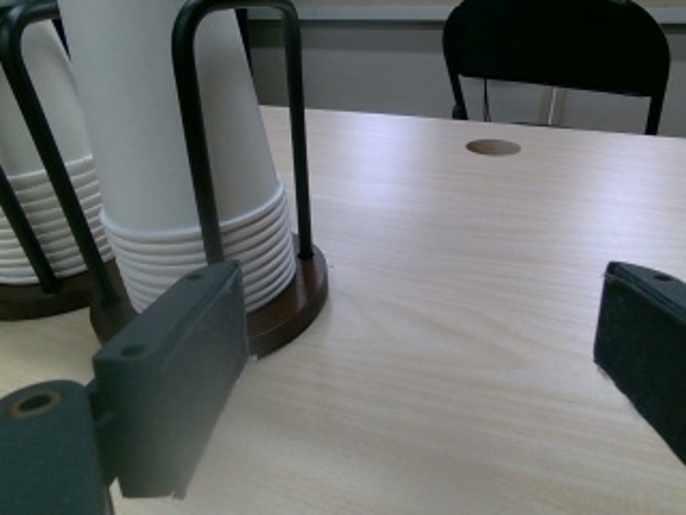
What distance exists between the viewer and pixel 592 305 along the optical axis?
0.210 meters

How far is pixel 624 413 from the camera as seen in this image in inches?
6.21

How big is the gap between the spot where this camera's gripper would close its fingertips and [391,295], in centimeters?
11.9

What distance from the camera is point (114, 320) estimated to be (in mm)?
208

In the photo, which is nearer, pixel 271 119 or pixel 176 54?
pixel 176 54

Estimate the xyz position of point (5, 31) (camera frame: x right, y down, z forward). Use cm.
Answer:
(-11.3, -7.6, 16.5)

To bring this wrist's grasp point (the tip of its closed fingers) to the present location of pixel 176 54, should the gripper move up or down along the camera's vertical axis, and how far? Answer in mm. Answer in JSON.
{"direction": "up", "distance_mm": 66}

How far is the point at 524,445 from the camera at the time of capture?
151 mm

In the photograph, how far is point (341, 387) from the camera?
18.0 cm

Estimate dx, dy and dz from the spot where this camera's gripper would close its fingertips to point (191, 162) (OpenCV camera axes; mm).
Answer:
(-67, -38, 46)

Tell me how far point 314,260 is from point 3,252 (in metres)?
0.143

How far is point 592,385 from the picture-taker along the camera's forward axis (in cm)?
17.0

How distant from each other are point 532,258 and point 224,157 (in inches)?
6.68

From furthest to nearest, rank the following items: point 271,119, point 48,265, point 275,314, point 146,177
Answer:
point 271,119 > point 48,265 > point 275,314 > point 146,177

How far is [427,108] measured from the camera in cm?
155.7

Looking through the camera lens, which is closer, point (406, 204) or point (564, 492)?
point (564, 492)

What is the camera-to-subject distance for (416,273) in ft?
0.800

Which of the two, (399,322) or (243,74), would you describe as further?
(399,322)

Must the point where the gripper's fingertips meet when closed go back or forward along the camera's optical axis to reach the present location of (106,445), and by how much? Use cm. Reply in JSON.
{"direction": "back", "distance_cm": 4.4}

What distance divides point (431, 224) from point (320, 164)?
0.466ft

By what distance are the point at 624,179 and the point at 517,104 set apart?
1.231 metres

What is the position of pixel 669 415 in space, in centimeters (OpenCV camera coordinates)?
(5.4, 2.6, 7.3)

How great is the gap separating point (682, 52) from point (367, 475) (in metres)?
1.524

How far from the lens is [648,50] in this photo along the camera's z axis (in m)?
0.732

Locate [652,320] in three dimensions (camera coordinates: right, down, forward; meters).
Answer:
(0.054, 0.011, 0.076)

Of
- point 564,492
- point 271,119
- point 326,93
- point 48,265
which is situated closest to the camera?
point 564,492

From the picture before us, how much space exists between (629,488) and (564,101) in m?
1.480
